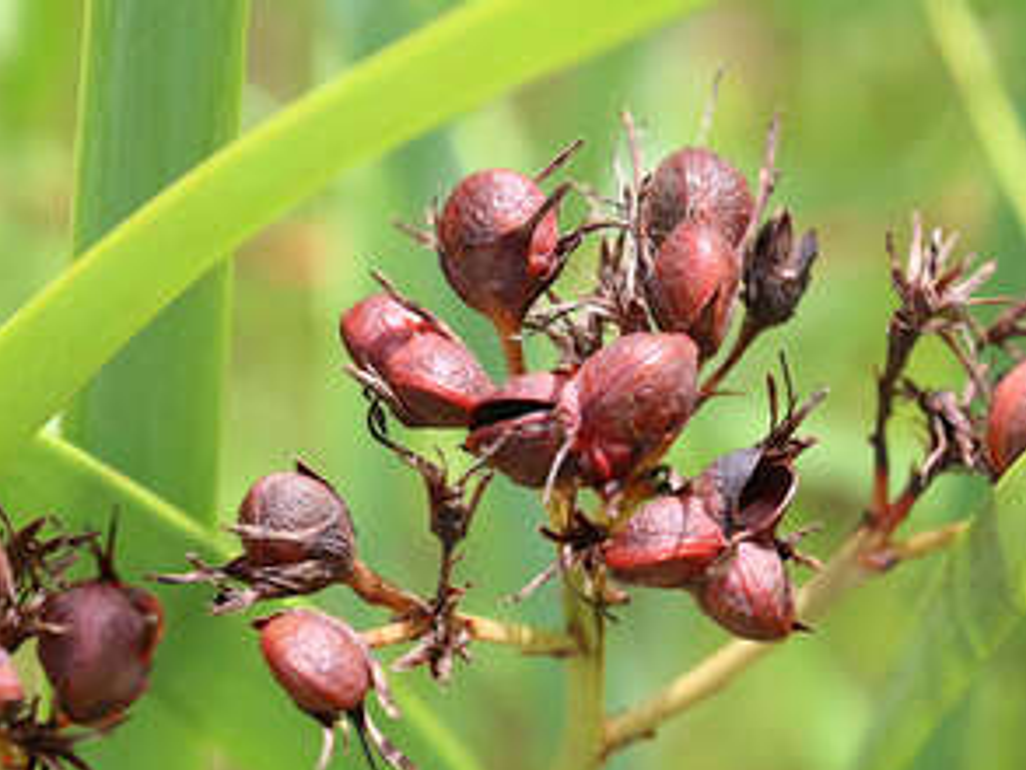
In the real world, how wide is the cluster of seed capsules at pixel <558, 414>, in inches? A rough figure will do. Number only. 1
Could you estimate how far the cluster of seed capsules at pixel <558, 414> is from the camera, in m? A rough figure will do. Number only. 0.11
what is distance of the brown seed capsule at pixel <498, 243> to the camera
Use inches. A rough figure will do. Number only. 4
